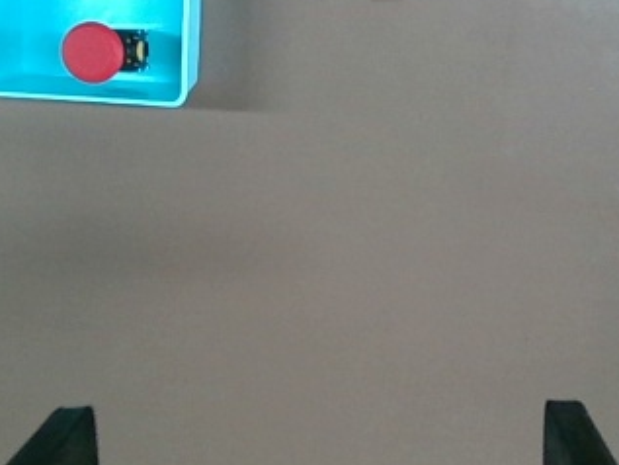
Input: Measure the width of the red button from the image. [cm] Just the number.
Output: 3.7
